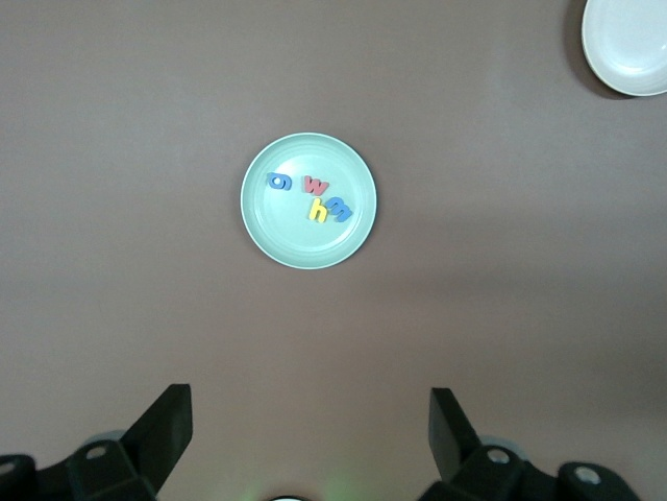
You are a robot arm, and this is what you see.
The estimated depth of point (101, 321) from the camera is 64.5 centimetres.
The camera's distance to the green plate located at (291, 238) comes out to 62.3 centimetres.
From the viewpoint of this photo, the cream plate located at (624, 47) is 58.6 centimetres away.
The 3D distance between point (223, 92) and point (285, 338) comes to 38.8 centimetres.
